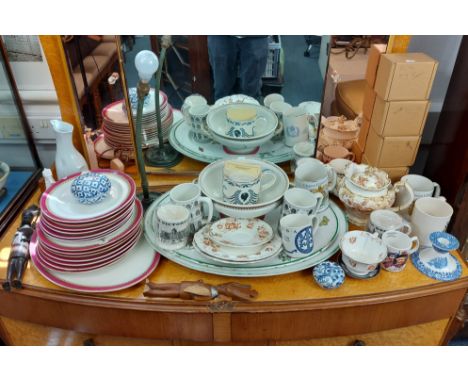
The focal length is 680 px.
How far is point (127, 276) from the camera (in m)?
1.539
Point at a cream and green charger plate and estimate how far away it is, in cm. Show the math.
Position in the image: (265, 267)
Endpoints: (155, 249), (339, 241)
Span in the image = √((339 − 155)² + (249 − 241)²) = 184 px
True span ≈ 42.6 cm
Depth = focal length × true span / span in the image = 680 × 42.6 / 184 = 157.4 cm
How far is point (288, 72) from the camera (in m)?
1.667
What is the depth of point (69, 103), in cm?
172.0
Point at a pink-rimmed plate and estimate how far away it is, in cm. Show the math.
Position in the image: (105, 274)
Endpoints: (44, 277), (157, 265)
Span in the image = √((157 − 44)² + (277 − 265)²) = 114 px
True span ≈ 25.8 cm
Depth = focal length × true span / span in the image = 680 × 25.8 / 114 = 153.9 cm
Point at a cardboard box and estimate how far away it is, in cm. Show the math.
Position in the image: (405, 76)
Endpoints: (374, 84), (436, 69)
Span in the image = √((436 − 374)² + (84 − 69)²) = 64 px
True span ≈ 15.3 cm
Depth = focal length × true span / span in the image = 680 × 15.3 / 64 = 162.6 cm
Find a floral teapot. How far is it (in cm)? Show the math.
Position in the image: (369, 192)
Endpoints: (339, 194), (411, 189)
Span in the image = √((411 − 339)² + (194 − 189)²) = 72 px
True span ≈ 17.5 cm
Depth = focal length × true span / span in the image = 680 × 17.5 / 72 = 165.3 cm
